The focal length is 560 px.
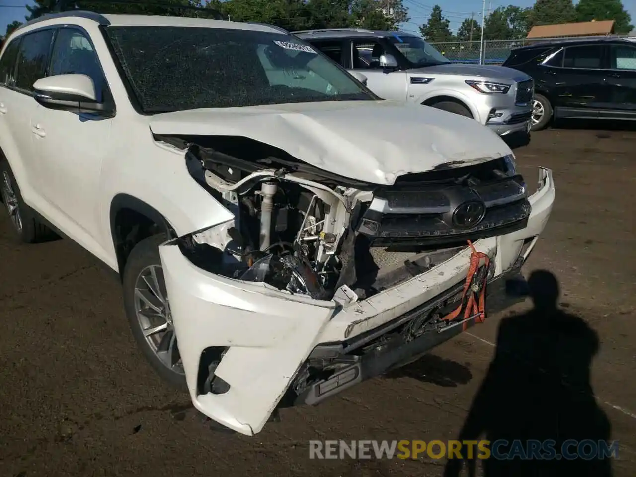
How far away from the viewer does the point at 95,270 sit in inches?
180

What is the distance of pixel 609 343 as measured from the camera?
11.4ft

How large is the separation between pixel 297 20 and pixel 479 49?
1614cm

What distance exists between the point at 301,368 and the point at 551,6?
8989 cm

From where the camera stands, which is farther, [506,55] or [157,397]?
[506,55]

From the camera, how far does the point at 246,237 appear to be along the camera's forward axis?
257 centimetres

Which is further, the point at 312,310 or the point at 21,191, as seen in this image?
the point at 21,191

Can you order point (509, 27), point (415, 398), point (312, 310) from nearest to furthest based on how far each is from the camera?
1. point (312, 310)
2. point (415, 398)
3. point (509, 27)

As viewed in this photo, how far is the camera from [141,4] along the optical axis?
4.41 meters

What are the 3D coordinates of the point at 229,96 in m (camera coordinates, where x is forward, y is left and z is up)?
(3.46, 0.54, 0.88)

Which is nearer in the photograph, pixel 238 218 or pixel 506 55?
pixel 238 218

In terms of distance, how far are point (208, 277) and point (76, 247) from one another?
2333mm

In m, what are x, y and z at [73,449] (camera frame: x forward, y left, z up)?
(2.62, 1.14, -0.98)

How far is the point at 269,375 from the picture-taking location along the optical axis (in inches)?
86.3

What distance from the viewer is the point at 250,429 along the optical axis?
2262 mm

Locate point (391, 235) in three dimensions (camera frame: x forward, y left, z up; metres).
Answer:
(2.41, -0.32, 0.01)

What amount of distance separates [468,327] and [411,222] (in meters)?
0.71

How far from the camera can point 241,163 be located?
258cm

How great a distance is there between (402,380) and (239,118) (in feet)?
5.49

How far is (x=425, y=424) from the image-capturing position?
278cm

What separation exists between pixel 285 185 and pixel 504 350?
1735 mm

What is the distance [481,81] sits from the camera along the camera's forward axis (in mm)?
8797

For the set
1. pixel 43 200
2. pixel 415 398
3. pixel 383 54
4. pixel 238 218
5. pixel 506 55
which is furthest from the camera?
pixel 506 55
